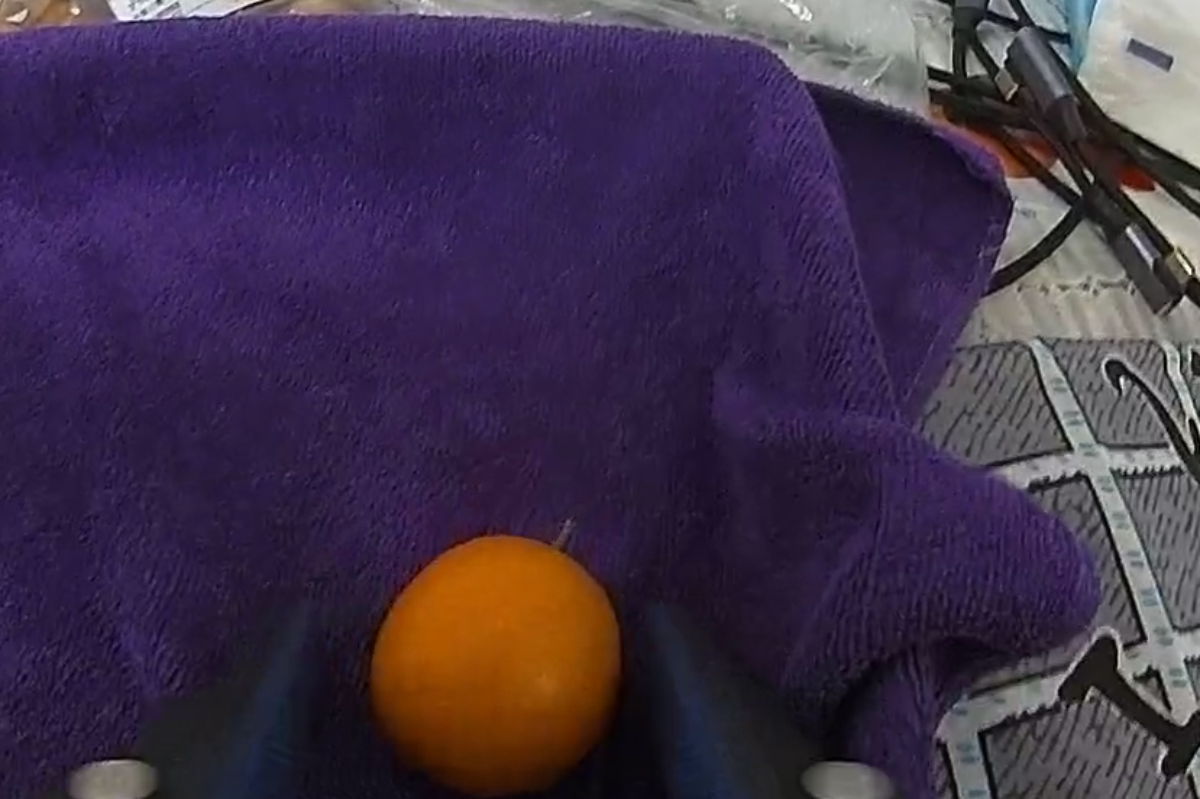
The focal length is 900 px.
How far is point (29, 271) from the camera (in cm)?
17.0
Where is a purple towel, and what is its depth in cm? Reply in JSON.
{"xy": [31, 358], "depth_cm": 15.7}
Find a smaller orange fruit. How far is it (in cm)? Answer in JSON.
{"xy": [498, 657], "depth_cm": 10.1}
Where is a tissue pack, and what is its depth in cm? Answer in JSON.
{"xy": [1197, 38], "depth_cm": 17.6}
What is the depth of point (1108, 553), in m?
0.127
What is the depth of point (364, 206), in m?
0.172
